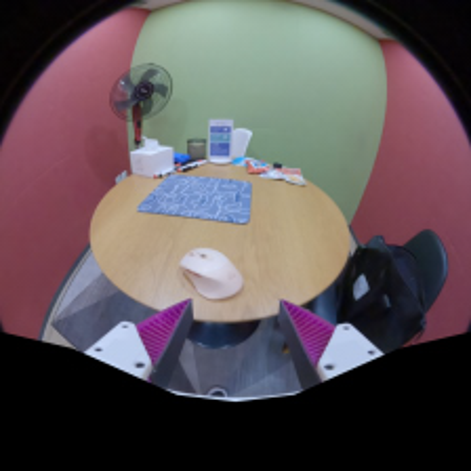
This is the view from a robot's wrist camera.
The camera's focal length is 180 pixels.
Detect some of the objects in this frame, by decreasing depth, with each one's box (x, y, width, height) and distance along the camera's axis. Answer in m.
- dark cylindrical container: [187, 139, 19, 21]; 0.720 m
- snack packet: [261, 168, 25, 13]; 0.708 m
- snack packet: [246, 160, 25, 15]; 0.696 m
- snack packet: [284, 175, 21, 10]; 0.688 m
- white sign stand: [208, 120, 25, 44]; 0.680 m
- white tissue box: [130, 145, 45, 32]; 0.577 m
- blue patterned mouse pad: [137, 175, 115, 50]; 0.504 m
- beige computer mouse: [181, 248, 63, 51]; 0.263 m

